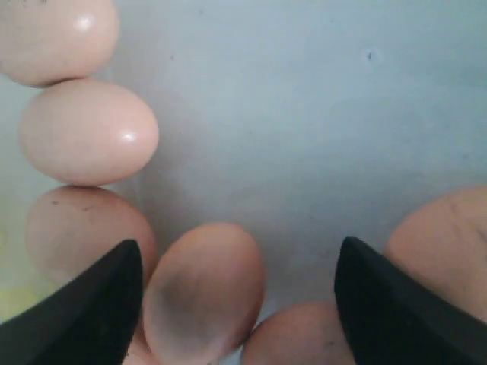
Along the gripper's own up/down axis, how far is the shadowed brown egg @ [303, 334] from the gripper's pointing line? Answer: Down by 1.0 cm
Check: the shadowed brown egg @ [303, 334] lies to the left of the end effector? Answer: No
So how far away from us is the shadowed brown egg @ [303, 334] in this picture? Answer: 10.7 cm
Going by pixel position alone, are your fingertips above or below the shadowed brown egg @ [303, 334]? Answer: Above
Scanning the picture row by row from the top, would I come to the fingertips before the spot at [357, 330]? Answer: Yes
